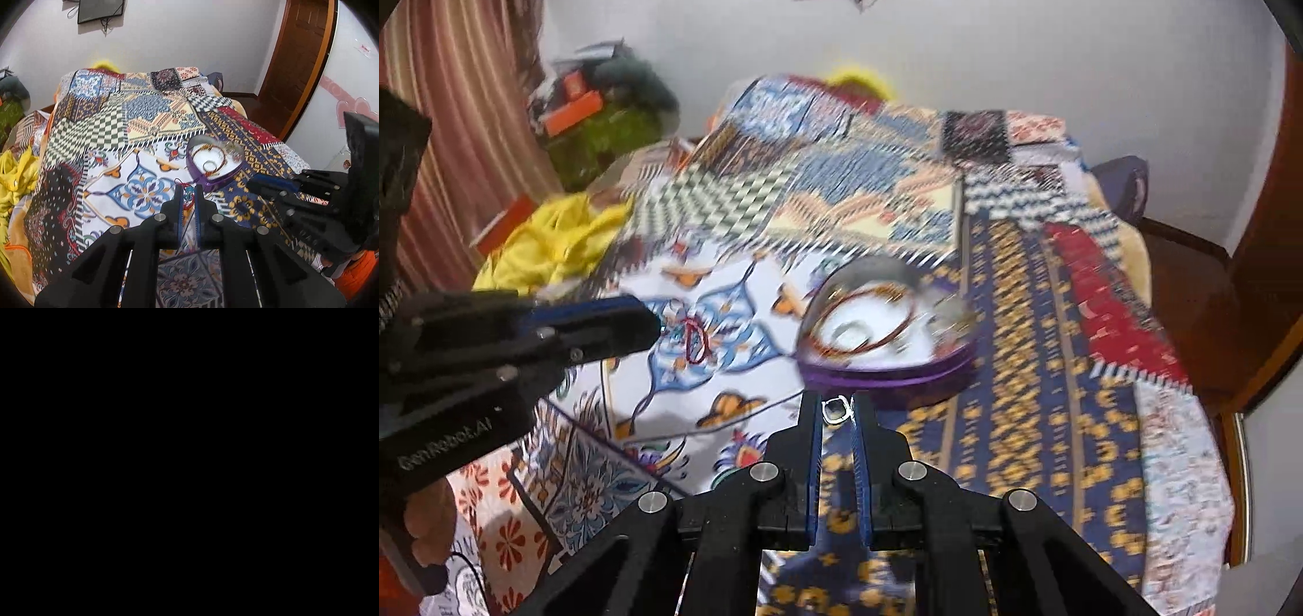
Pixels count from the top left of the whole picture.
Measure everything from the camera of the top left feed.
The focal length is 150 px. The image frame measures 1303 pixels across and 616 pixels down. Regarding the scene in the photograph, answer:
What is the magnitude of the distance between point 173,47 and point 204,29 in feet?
1.251

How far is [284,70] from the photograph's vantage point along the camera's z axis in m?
1.389

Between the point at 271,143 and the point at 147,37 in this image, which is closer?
the point at 271,143

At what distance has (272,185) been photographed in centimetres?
13.4

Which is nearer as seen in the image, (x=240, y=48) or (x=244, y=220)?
(x=244, y=220)

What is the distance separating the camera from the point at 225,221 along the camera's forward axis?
74 millimetres

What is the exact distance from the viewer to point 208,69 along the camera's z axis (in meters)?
1.457

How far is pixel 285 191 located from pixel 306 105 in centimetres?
116.9

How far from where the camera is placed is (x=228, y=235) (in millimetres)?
64

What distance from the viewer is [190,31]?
1.040 meters

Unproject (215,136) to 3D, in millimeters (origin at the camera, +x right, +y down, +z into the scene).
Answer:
(53, -34, 306)

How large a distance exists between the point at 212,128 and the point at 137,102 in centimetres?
20.1

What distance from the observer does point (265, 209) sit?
19.6cm

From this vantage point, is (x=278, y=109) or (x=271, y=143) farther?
(x=278, y=109)

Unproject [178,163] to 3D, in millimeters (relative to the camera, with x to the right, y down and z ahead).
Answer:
(-21, 18, 255)

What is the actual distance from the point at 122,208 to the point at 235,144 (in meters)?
0.210

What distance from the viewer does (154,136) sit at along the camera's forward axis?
0.927 ft
